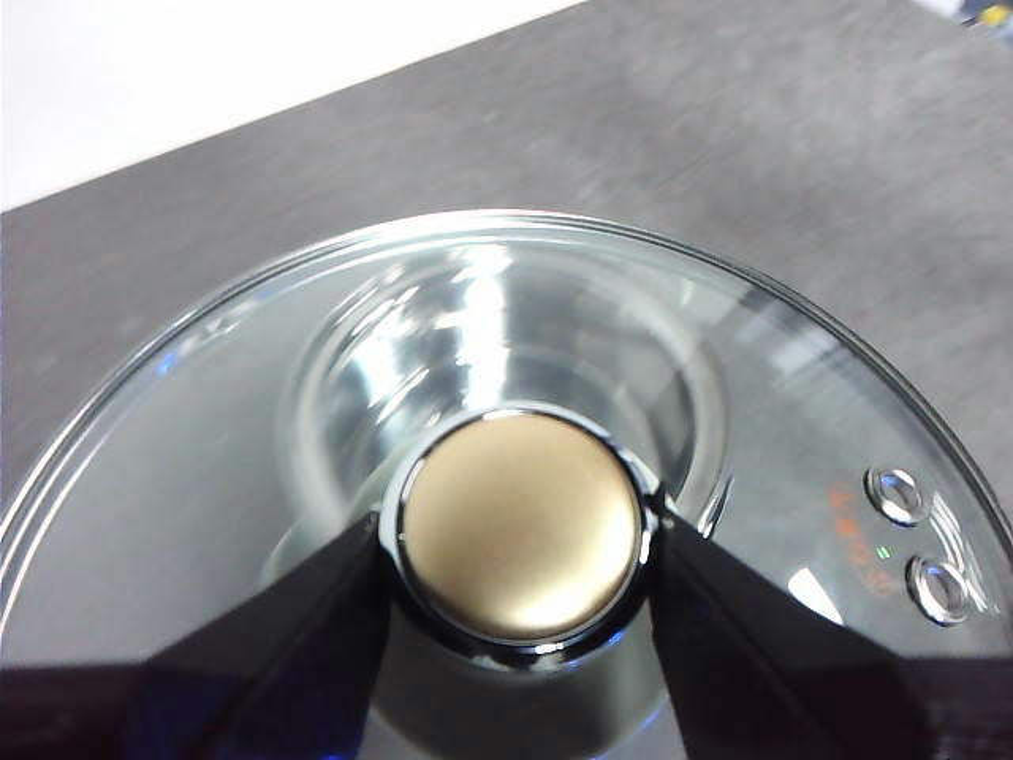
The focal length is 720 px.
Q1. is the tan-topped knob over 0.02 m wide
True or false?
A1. true

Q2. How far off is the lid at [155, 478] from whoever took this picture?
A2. approx. 0.194 m

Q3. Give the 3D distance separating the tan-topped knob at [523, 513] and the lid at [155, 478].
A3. approx. 0.131 m

